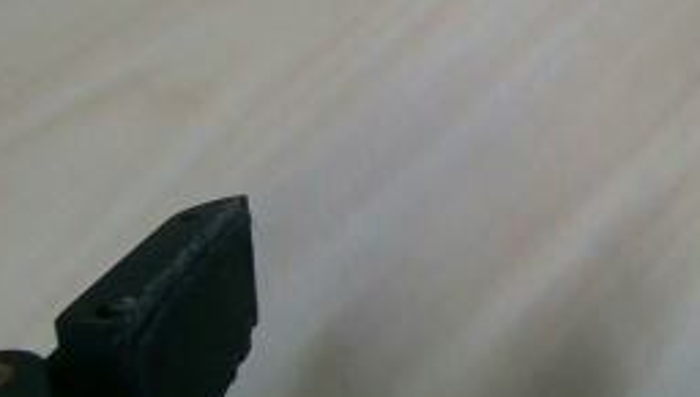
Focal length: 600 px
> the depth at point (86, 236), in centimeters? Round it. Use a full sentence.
Point (86, 236) appears at a camera distance of 14 centimeters.
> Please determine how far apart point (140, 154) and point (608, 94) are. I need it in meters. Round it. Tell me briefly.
Straight-line distance, point (140, 154) to point (608, 94): 0.12 meters.
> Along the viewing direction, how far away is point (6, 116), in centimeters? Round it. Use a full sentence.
In camera coordinates, point (6, 116) has a depth of 16 centimeters.
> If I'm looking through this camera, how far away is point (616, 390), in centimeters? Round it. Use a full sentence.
The range from the camera to point (616, 390) is 11 centimeters.
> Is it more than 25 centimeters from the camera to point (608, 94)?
No
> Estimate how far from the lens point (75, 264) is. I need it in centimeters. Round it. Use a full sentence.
From the viewpoint of this photo, point (75, 264) is 14 centimeters away.
